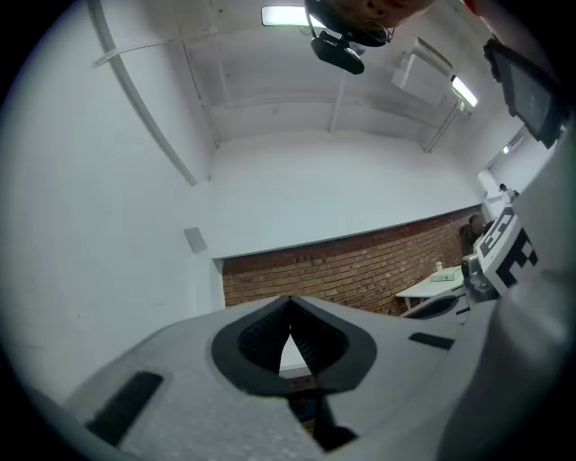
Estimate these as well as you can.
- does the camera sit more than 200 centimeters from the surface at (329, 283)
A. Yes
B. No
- B
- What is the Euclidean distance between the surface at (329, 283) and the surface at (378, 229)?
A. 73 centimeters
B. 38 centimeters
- A
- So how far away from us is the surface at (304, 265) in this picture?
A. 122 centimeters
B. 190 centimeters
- A
